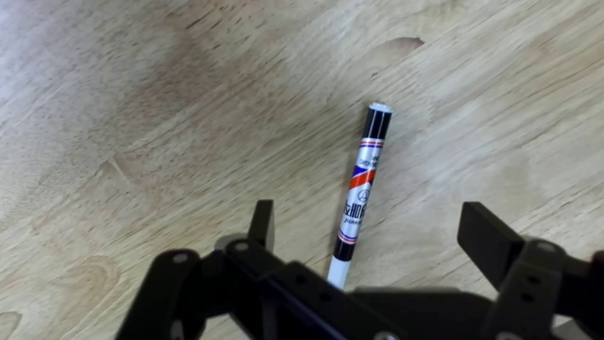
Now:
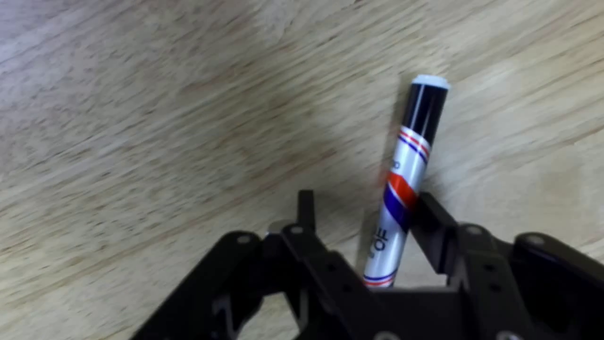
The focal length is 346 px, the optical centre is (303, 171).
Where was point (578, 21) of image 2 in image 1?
[518, 70]
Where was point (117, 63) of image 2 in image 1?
[222, 133]
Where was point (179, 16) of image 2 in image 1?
[259, 99]
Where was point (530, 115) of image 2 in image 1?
[491, 133]
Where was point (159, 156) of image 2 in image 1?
[253, 187]
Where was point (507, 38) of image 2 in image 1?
[473, 87]
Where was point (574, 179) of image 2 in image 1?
[523, 169]
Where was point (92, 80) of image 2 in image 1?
[207, 145]
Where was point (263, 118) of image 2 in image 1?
[317, 155]
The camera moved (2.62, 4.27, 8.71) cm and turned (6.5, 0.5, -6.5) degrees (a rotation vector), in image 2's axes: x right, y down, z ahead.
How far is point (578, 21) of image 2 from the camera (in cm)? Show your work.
Match in image 1: (518, 70)
Lens distortion: small
Corrected for the turn = (518, 70) rotated by (-6.5, -0.5, 6.5) degrees = (517, 136)
Parallax in y = 136 - 21 = 115 px
Pixels from centre = 136 - 171 = -35 px
Depth = (focal length · move down - pixels from centre · move ahead) / parallax = (346 · 4.27 - (-35) · 8.71) / 115 = (1477.42 - (-304.85)) / 115 = 1782.27 / 115 = 15.5 cm
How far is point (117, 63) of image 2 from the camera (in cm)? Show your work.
Match in image 1: (222, 133)
Lens distortion: small
Corrected for the turn = (222, 133) rotated by (-6.5, -0.5, 6.5) degrees = (222, 163)
Parallax in x = 222 - 117 = 105 px
Pixels from centre = 222 - 303 = -81 px
Depth = (focal length · move right - pixels from centre · move ahead) / parallax = (346 · 2.62 - (-81) · 8.71) / 105 = (906.52 - (-705.51)) / 105 = 1612.03 / 105 = 15.4 cm
